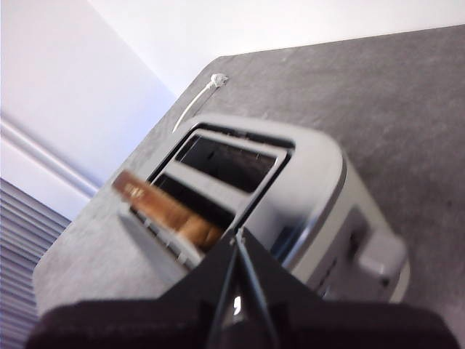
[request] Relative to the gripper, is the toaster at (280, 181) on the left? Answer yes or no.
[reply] no
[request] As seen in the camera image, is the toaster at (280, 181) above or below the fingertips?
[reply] above
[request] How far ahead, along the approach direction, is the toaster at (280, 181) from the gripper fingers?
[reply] 10.8 cm
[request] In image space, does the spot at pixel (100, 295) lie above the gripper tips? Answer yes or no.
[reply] no
